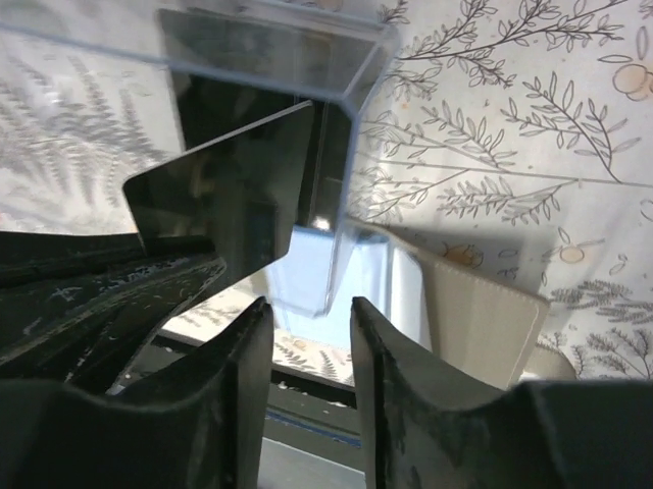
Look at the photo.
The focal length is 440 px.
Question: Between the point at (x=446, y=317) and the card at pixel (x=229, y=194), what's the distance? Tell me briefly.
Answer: roughly 13.0 cm

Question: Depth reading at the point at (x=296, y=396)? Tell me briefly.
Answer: Close to 37.8 cm.

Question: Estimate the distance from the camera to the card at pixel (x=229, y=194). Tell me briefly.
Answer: Maybe 14.2 cm.

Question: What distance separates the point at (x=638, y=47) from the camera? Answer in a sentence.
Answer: I'd estimate 13.6 cm.

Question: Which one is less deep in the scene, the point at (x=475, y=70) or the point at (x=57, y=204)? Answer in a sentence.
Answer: It looks like the point at (x=475, y=70) is nearer.

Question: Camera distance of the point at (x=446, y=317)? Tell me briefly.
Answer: Approximately 21.9 cm.

